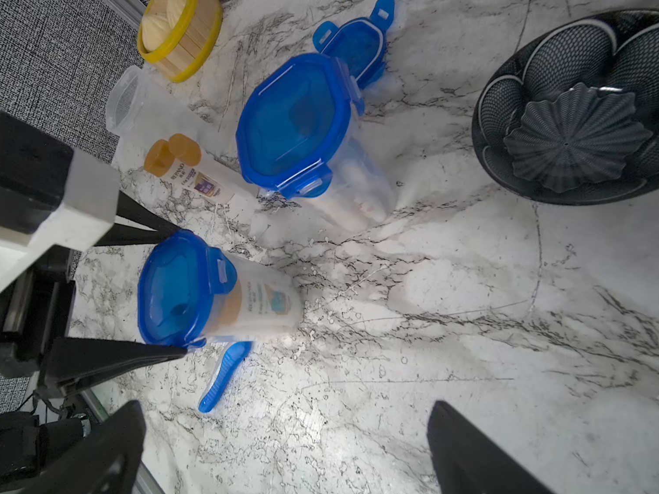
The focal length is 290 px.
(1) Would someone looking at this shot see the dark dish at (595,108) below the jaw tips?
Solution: no
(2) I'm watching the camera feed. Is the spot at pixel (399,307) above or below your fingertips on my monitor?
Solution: above
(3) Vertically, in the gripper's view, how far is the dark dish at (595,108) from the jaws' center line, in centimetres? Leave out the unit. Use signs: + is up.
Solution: 8.1
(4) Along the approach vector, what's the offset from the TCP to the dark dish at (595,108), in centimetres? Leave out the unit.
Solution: 16.5
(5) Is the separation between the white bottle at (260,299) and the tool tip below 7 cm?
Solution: no
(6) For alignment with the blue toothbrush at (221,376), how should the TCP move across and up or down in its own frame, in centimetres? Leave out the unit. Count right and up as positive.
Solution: (-8.2, -19.1)
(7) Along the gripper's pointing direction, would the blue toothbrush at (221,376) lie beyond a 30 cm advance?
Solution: no
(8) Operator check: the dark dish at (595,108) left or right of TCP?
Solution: right
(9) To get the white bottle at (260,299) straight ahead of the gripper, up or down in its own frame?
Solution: down
